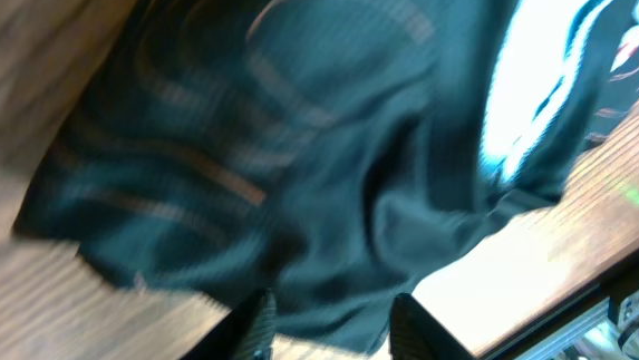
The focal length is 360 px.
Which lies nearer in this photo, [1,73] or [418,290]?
[1,73]

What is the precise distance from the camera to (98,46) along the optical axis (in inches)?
4.03

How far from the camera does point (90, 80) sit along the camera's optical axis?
105 millimetres

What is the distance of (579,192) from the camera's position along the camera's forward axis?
23.3 centimetres

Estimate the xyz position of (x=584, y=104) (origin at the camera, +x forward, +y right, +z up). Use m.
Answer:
(0.128, 0.098, 0.028)

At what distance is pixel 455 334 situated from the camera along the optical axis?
29.6cm

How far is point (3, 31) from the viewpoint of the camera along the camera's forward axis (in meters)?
0.094

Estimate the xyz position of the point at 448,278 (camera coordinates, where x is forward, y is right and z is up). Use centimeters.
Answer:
(23.9, 8.7, -6.6)

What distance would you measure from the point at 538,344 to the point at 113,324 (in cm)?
35.2

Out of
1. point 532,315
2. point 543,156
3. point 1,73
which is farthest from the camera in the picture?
point 532,315

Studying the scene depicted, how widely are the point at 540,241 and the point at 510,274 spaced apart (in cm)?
3.4

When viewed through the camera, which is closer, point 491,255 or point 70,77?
point 70,77

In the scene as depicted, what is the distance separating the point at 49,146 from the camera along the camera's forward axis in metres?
0.111

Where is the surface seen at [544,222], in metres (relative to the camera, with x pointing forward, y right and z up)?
(0.240, 0.154, -0.029)

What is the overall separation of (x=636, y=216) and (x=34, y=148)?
391mm

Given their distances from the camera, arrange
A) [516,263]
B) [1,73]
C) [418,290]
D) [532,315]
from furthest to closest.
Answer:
[532,315]
[516,263]
[418,290]
[1,73]

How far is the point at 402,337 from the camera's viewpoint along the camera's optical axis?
80 millimetres

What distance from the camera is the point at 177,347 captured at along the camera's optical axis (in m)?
0.186

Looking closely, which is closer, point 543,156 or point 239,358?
point 239,358

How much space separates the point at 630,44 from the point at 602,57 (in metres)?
0.016

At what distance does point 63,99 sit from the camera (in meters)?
0.107

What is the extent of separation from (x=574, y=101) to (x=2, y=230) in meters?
0.202

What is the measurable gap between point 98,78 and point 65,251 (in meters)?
0.070
